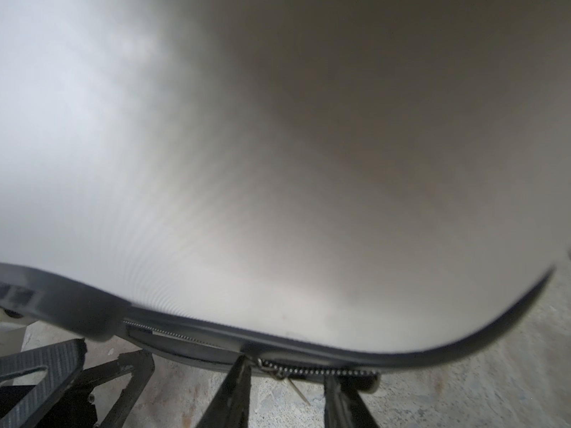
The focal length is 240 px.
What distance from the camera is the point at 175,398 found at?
20.6 cm

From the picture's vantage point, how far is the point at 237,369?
0.08m

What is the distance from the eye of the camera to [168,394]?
210 mm

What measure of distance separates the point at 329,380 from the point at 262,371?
2.6 centimetres

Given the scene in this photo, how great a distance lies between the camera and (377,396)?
152 millimetres

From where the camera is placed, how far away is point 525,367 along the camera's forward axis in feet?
0.44

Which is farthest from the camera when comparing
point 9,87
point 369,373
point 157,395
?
point 157,395

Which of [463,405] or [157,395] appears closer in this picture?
[463,405]

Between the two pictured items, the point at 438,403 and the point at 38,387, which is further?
the point at 438,403

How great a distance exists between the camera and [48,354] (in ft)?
0.41

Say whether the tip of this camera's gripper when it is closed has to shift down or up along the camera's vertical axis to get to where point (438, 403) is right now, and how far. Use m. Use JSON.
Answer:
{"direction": "down", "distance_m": 0.051}

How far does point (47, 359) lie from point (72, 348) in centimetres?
1.2

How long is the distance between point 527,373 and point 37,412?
261mm

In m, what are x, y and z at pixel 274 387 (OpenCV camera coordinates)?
(-0.008, 0.126, 0.178)

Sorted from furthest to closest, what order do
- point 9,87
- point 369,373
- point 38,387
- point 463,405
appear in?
point 463,405, point 38,387, point 369,373, point 9,87

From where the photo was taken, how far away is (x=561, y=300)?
143 mm

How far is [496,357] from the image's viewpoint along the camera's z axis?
0.14m

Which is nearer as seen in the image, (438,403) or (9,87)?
(9,87)

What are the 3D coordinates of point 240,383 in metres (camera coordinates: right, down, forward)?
(-0.014, 0.049, 0.071)

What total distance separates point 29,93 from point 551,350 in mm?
236

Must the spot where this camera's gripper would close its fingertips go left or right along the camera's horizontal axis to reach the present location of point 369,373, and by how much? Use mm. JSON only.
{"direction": "right", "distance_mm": 28}

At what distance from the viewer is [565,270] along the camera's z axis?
0.15 meters

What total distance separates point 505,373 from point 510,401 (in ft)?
0.04

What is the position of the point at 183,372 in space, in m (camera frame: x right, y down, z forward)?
(-0.095, 0.139, 0.215)

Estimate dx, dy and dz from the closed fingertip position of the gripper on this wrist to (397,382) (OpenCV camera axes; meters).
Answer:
(0.076, 0.047, 0.061)

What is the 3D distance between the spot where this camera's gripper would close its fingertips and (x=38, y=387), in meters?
0.13

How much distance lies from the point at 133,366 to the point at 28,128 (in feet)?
0.62
